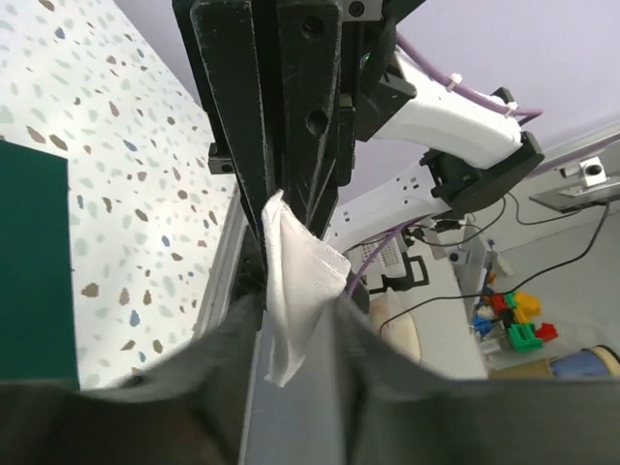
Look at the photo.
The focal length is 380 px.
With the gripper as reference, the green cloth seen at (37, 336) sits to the left.
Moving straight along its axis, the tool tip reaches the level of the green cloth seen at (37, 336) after 7.0 centimetres.
